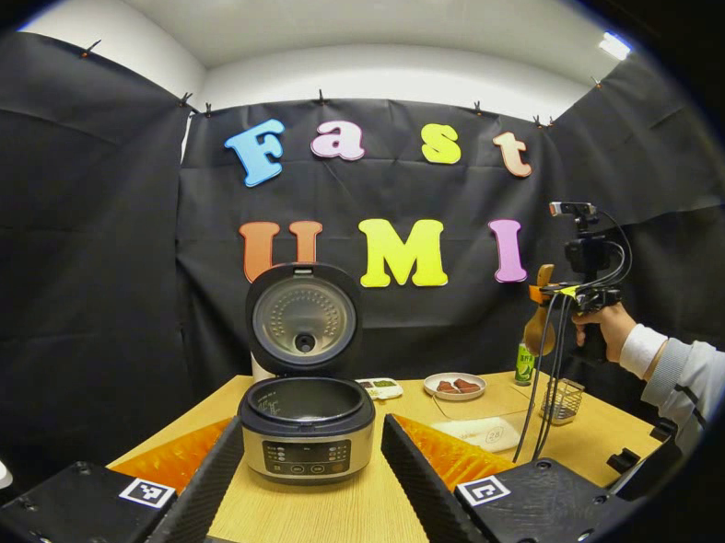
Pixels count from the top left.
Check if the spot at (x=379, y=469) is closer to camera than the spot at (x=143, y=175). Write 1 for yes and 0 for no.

1

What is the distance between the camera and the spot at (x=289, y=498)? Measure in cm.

31 centimetres.

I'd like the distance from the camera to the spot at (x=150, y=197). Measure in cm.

It's roughly 84 centimetres from the lens.

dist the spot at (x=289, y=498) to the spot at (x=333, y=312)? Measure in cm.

approx 39 centimetres

